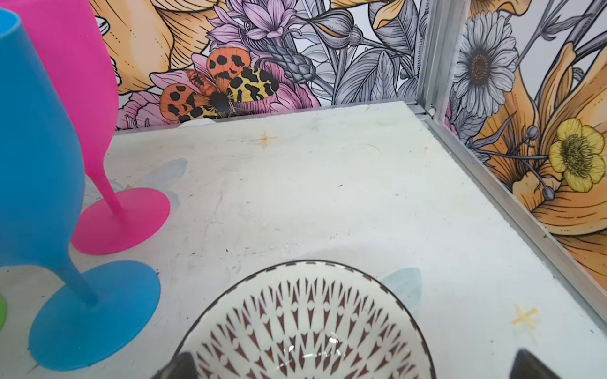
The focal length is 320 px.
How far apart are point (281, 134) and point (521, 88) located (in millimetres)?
280

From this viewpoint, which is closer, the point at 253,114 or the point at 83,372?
the point at 83,372

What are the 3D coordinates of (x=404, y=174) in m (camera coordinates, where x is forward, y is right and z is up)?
(0.320, 0.108, 0.014)

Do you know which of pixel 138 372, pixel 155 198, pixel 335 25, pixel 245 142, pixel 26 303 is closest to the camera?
pixel 138 372

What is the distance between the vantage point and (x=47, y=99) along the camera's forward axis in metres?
0.151

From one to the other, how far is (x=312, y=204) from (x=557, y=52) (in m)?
0.271

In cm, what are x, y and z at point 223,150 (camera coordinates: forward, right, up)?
(37.4, -8.7, 4.1)

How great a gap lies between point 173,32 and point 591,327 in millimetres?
479

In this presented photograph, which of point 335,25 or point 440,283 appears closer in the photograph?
point 440,283

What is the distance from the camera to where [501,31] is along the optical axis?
33.2cm

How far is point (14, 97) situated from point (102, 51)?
0.098m

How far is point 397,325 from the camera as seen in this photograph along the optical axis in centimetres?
15.2

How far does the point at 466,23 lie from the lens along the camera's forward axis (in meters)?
0.391

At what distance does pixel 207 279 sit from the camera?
0.249 metres

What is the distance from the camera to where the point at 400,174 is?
319 mm

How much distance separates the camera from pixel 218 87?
442 millimetres

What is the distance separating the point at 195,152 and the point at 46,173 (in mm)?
225

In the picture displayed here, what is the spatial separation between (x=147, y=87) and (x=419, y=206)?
0.360 metres

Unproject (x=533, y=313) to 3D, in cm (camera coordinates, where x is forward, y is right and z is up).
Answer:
(19.9, 16.2, -8.2)

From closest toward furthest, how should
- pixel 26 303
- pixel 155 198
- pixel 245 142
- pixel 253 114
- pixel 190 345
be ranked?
pixel 190 345 → pixel 26 303 → pixel 155 198 → pixel 245 142 → pixel 253 114

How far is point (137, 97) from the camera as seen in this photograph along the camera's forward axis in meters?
0.436

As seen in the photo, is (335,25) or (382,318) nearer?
(382,318)

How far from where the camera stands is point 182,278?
252 mm
